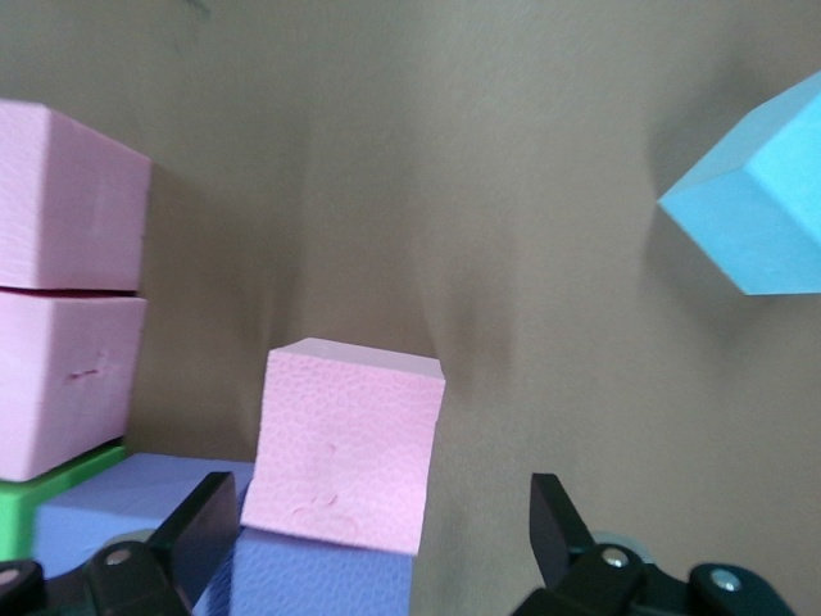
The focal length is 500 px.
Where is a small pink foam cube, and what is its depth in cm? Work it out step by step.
Pixel: (344, 442)
Opposite edges: (259, 430), (430, 458)
Apparent size = √((430 - 259)² + (458 - 430)²) = 173 px
Actual size ≈ 5.3 cm
Depth = focal length · actual size / apparent size = 500 · 5.3 / 173 = 15.3 cm
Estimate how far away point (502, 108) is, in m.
0.221
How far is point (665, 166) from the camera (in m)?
0.222
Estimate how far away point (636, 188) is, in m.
0.222
